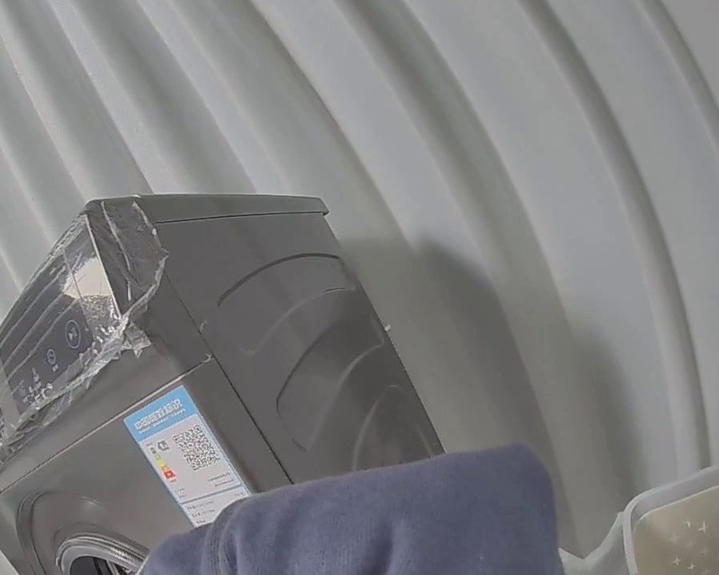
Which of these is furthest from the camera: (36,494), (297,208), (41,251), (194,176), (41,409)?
(41,251)

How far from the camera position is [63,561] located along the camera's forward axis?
0.338 m

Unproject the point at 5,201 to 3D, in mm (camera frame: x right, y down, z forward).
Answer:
(-932, -296, 907)

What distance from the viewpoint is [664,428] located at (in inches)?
25.50

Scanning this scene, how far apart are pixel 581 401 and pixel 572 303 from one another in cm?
17.5

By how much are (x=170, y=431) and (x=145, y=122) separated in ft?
2.438

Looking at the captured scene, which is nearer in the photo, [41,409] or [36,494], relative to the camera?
[41,409]

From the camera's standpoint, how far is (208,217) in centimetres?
32.7

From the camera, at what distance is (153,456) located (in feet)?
0.792

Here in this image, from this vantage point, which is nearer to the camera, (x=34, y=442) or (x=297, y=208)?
(x=34, y=442)

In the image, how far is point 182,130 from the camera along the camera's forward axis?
78.2 cm

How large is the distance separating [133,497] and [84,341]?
0.439 feet

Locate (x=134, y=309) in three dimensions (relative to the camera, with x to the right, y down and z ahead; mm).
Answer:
(-127, 8, 217)

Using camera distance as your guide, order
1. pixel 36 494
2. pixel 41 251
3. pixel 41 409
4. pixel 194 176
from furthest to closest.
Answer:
pixel 41 251
pixel 194 176
pixel 36 494
pixel 41 409

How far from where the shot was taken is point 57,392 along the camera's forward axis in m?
0.243

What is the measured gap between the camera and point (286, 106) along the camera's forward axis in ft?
2.407

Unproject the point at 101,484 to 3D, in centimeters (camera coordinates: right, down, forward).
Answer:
(-20.9, 15.2, 26.8)

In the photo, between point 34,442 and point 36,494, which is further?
point 36,494

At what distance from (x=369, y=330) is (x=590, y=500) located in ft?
1.882

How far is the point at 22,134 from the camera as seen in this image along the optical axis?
0.874 m

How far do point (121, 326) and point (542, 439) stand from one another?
70.3cm

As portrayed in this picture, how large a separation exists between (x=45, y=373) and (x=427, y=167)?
0.589 meters

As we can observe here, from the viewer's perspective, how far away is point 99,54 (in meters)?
0.759
